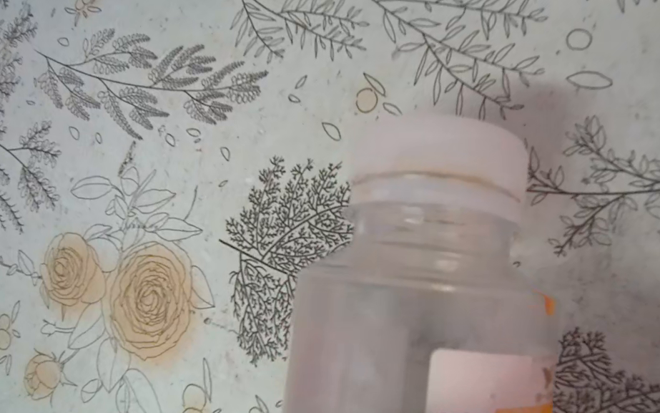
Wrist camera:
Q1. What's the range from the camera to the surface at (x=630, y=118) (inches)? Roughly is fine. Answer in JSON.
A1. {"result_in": 5}

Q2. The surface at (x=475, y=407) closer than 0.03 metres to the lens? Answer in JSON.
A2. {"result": false}

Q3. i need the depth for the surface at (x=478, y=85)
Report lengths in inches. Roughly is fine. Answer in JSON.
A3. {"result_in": 6}

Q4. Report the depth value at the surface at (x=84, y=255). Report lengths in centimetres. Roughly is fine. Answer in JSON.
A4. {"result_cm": 19}

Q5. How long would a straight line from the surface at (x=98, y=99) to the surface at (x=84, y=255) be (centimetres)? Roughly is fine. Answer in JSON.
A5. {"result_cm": 6}

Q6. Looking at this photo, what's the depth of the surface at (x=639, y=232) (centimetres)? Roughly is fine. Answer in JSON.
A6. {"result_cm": 11}

